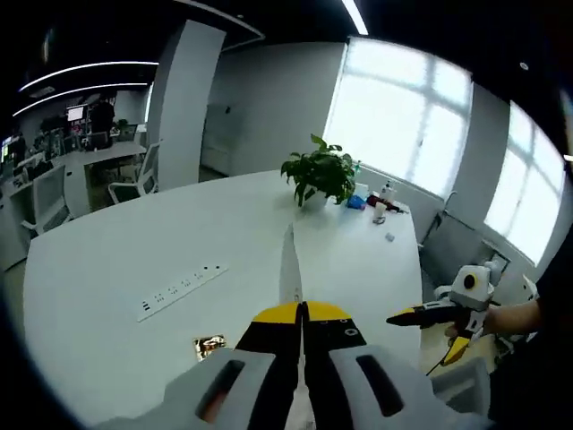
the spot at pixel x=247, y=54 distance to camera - 2.406 m
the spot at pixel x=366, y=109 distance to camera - 1.934 m
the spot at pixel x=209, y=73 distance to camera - 2.002 m
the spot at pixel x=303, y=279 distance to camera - 0.513 m
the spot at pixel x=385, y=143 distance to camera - 1.952 m
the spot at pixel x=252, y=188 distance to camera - 1.061 m
